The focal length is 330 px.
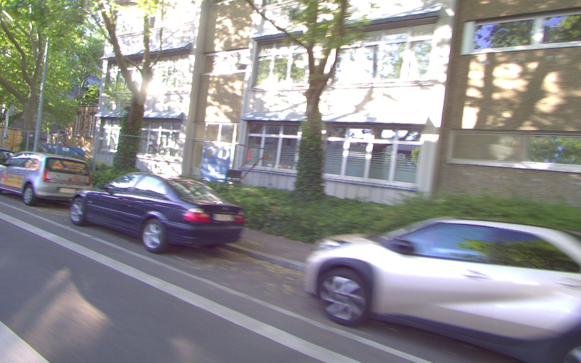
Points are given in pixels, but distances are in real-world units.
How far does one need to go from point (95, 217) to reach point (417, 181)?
10141mm

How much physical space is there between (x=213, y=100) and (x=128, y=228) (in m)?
13.0

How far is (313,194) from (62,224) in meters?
6.43

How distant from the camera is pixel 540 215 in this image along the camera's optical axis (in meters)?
7.20

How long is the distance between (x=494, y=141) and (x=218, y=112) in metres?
13.0

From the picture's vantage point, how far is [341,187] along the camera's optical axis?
13503mm

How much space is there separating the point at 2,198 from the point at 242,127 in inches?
375

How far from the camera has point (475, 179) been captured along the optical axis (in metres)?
11.6

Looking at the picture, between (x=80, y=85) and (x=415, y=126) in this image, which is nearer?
(x=415, y=126)

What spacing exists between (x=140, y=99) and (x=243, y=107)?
4733 mm

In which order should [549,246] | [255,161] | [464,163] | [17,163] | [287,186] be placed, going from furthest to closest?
[287,186] > [255,161] > [464,163] > [17,163] > [549,246]

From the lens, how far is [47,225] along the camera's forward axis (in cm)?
702

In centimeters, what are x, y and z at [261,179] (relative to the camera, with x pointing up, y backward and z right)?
(10, -1555, -137)

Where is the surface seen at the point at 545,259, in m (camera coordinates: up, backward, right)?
(-0.98, -4.34, 3.31)

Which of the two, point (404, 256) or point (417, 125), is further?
point (417, 125)

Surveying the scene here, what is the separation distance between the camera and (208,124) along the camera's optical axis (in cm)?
1861

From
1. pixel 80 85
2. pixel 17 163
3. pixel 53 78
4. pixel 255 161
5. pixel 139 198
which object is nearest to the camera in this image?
pixel 139 198

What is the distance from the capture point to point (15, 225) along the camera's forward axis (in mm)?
6560

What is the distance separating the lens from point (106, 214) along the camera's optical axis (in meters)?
6.90

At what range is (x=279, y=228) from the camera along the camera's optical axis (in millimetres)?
8940

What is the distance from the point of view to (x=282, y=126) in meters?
15.3

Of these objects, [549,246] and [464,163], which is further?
[464,163]

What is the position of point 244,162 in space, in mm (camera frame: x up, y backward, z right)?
(879, -16294, -2261)
